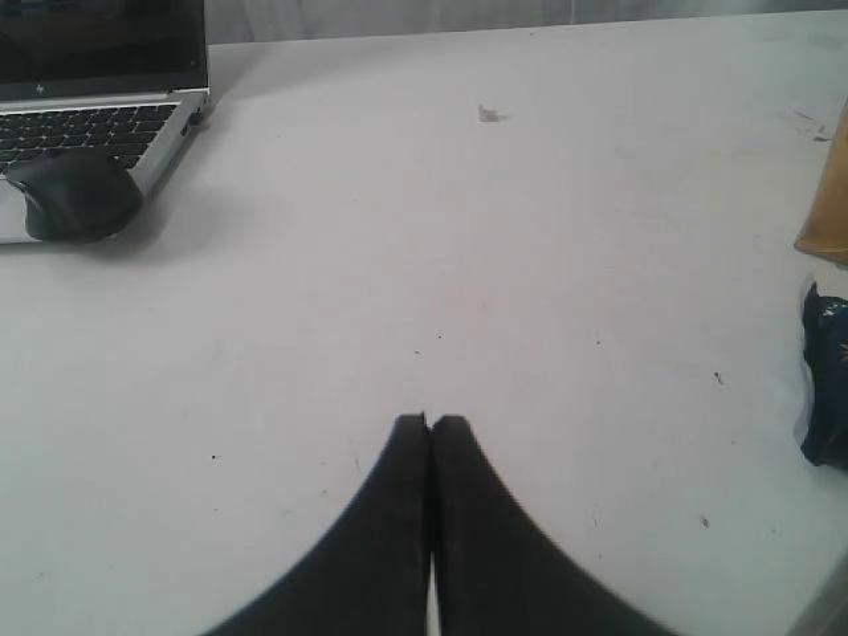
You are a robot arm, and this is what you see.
> Project the fingertip-to-black mouse vector onto the approach axis: how long is it? Answer in a sentence.
Along where the gripper points, the separation between its tips and the black mouse is 26.6 centimeters.
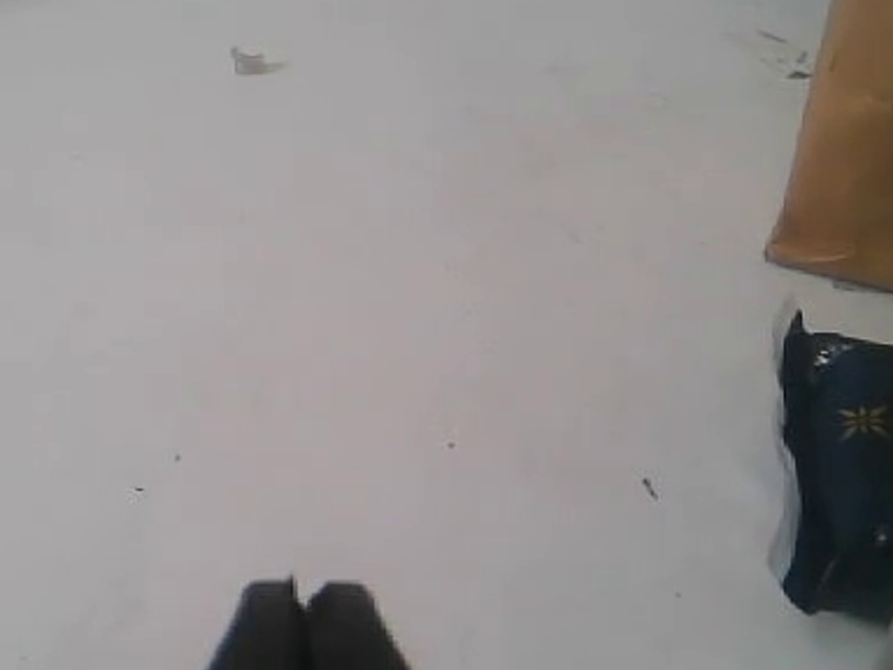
> Project the fingertip-to-small pale scrap at <249, 63> vector onto the approach axis: how long is it? Answer in a sentence.
Along where the gripper points, the separation between its tips and the small pale scrap at <249, 63> is 44.3 centimeters.
